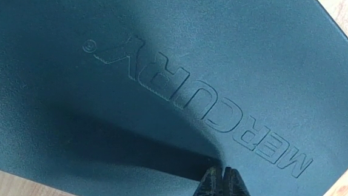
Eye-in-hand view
What's the depth of the switch @ [132, 61] in this frame?
4.6 inches
Less than 3 inches from the camera: is that where the spot at [317, 92] is?
no
Check whether the distance from the camera to the spot at [238, 130] is below 3 inches.
no
Check whether the distance from the camera to the spot at [202, 44] exceeds 3 inches.
yes
How distant is the switch @ [132, 61] from the spot at [198, 7]?
1.0 inches
What distance separates the spot at [0, 147] from the camera?
4.6 inches
How far away does the spot at [183, 66] sit from the point where this was shot?
4.8 inches
